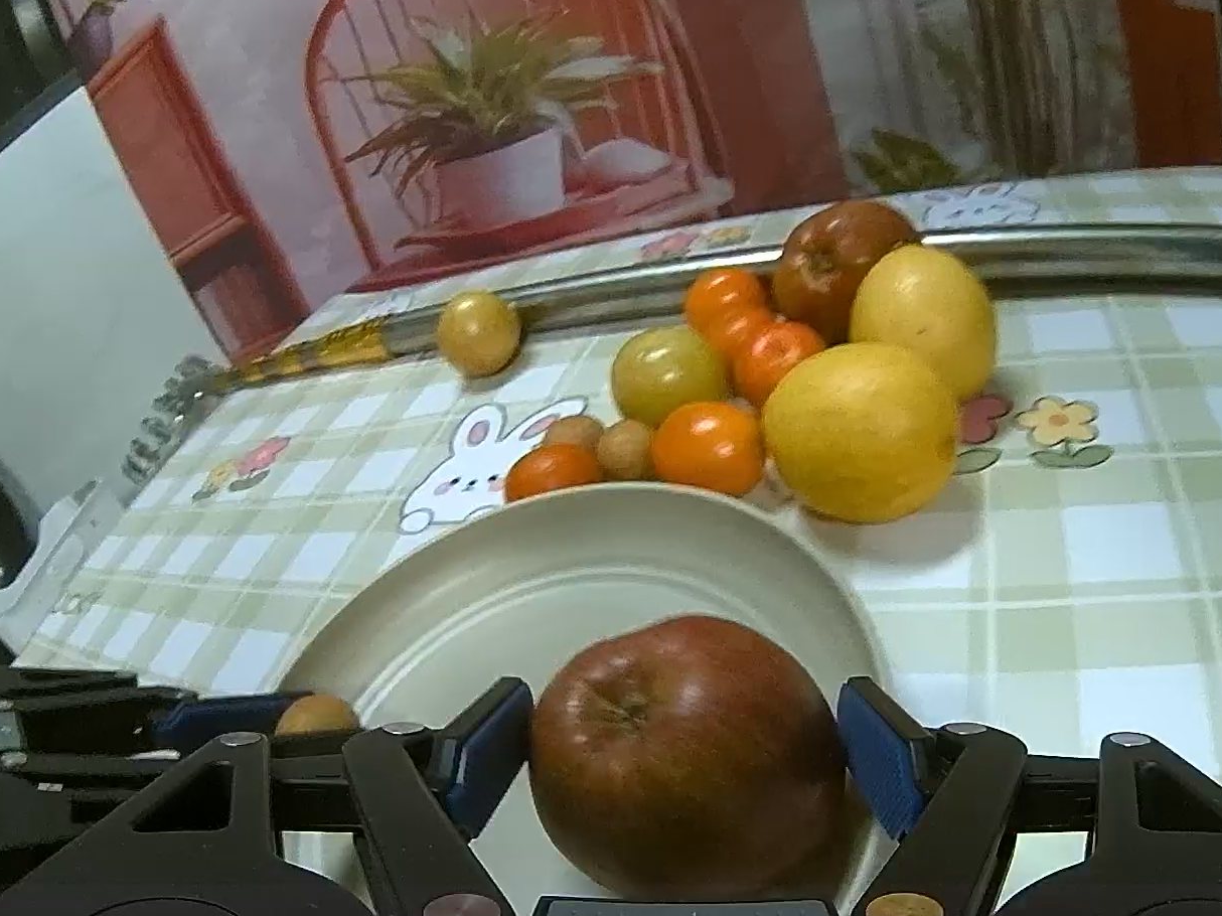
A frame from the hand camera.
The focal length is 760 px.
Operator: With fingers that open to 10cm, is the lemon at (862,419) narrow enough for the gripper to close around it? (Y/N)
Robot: Y.
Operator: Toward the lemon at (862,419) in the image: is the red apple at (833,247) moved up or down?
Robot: Down.
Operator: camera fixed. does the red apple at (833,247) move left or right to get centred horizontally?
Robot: Left.
